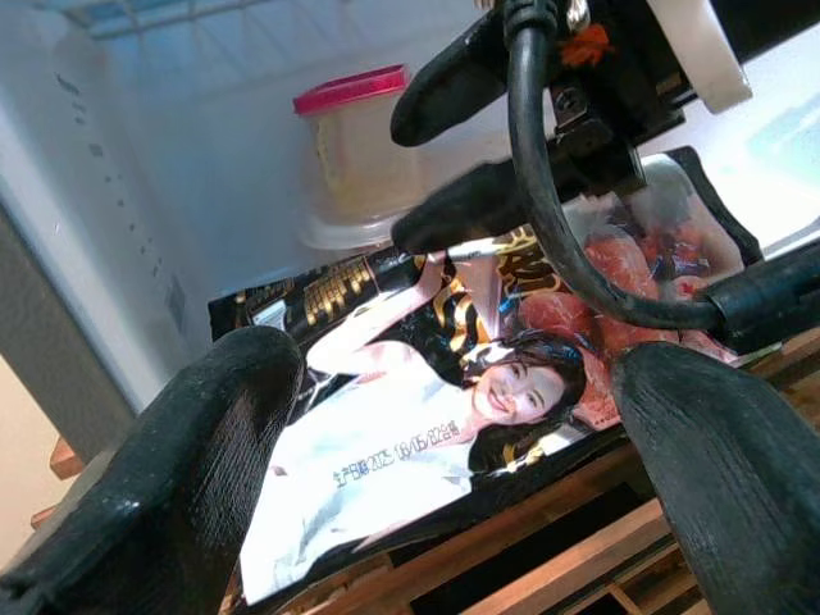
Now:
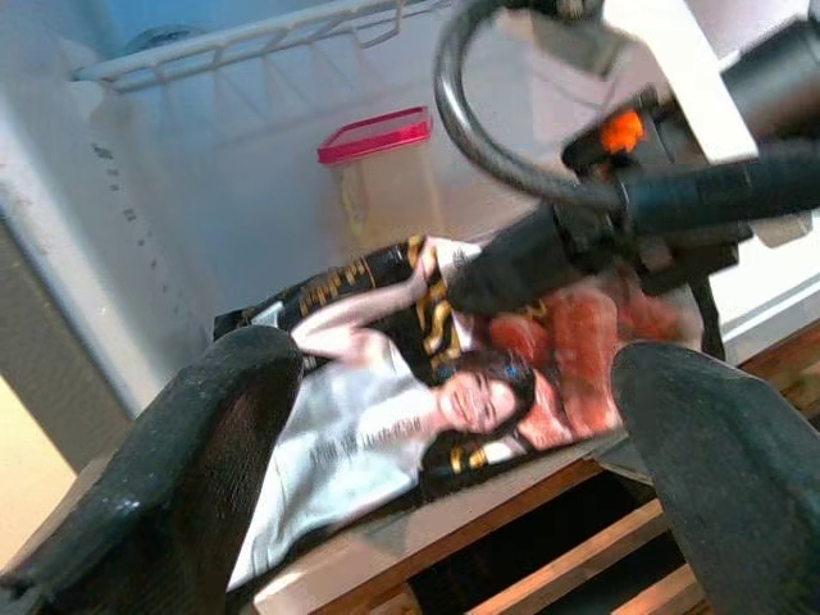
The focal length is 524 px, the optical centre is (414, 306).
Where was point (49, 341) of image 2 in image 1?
[4, 255]
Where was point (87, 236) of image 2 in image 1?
[46, 153]
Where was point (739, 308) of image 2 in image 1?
hidden
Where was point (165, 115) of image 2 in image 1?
[141, 65]
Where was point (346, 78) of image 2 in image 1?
[327, 35]
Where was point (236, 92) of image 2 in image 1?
[214, 45]
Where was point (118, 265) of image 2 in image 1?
[80, 191]
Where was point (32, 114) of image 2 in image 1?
out of view
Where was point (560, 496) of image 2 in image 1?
hidden
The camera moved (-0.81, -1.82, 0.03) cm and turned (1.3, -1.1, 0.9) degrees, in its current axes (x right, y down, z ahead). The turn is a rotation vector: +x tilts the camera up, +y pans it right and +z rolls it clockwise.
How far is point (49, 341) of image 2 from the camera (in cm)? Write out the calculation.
In image 1: (4, 255)
Lens distortion: small
With the camera's turn undone = (4, 255) rotated by (-1.3, 1.1, -0.9) degrees = (20, 274)
Parallax in y = 274 − 341 = -67 px
Pixels from centre = 274 − 306 = -32 px
Depth = (focal length × move down − pixels from centre × move ahead) ÷ parallax = (524 × (-1.82) − (-32) × 0.03) ÷ (-67) = (-953.68 − (-0.96)) ÷ (-67) = -952.72 ÷ (-67) = 14.2 cm
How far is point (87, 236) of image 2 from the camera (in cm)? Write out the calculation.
In image 1: (46, 153)
Lens distortion: small
With the camera's turn undone = (46, 153) rotated by (-1.3, 1.1, -0.9) degrees = (61, 173)
Parallax in y = 173 − 236 = -63 px
Pixels from centre = 173 − 306 = -133 px
Depth = (focal length × move down − pixels from centre × move ahead) ÷ parallax = (524 × (-1.82) − (-133) × 0.03) ÷ (-63) = (-953.68 − (-3.99)) ÷ (-63) = -949.69 ÷ (-63) = 15.1 cm
